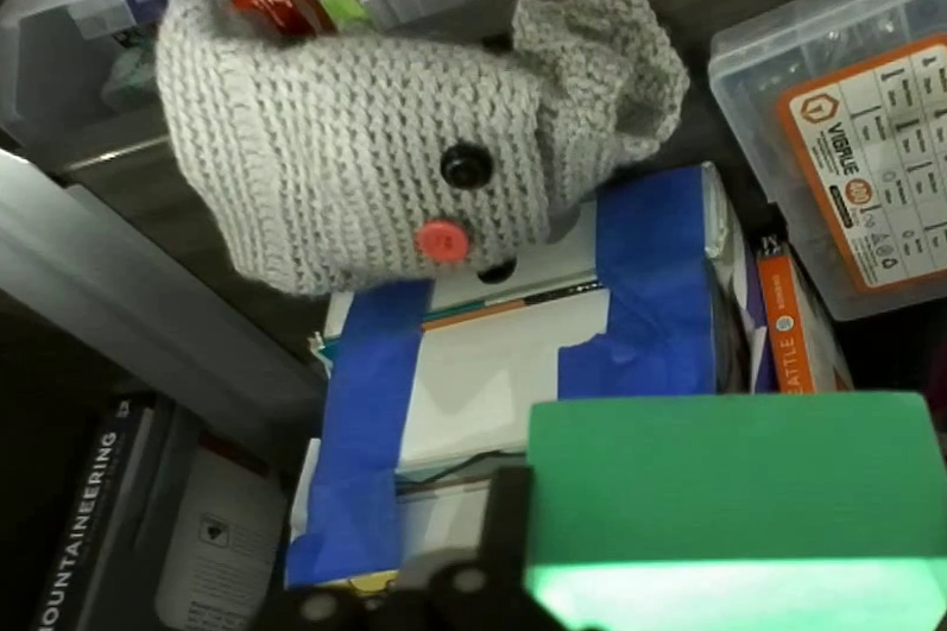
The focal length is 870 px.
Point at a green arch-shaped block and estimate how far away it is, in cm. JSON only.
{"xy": [738, 477], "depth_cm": 14.8}
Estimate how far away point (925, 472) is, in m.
0.149
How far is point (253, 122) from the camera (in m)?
0.312
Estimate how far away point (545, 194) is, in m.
0.318
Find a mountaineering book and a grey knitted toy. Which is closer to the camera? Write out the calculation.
Mountaineering book: pixel (79, 547), depth ≈ 52.3 cm
Grey knitted toy: pixel (365, 156), depth ≈ 29.7 cm
Depths: 29.7 < 52.3
Closer to the camera: grey knitted toy
